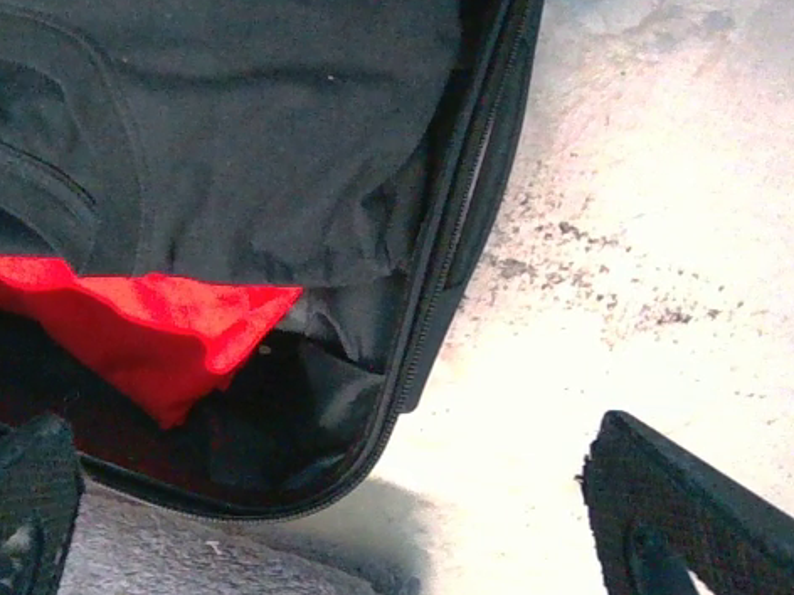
<question>Moving the red cloth located at (120, 318) away from the photo's centre by pushing: which side is the pusher on, left or right? Answer in JSON.</question>
<answer>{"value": "right"}</answer>
<question>Which image half, right or left, should the arm drop a lid in so it shares a side with the part of the black garment located at (204, 44)? Answer in JSON.</question>
<answer>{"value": "left"}</answer>
<question>To reach the red cloth located at (120, 318) from the image centre, should the gripper move away from or towards the image's left edge? Answer in JSON.</question>
<answer>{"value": "towards"}</answer>
<question>Moving the black garment located at (204, 44) the least distance sideways to touch a side border, which border, right or left, would it touch? Answer in JSON.</question>
<answer>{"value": "left"}</answer>
